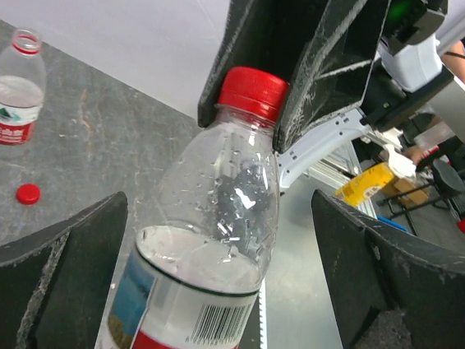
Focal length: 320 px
In the image, the sideways direction toward the red label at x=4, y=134 for the gripper is left.
the on-screen vertical direction for getting the red label to the red bottle cap at x=28, y=194 is down
Side of the red bottle cap at x=28, y=194 the gripper is on (as seen in the image): right
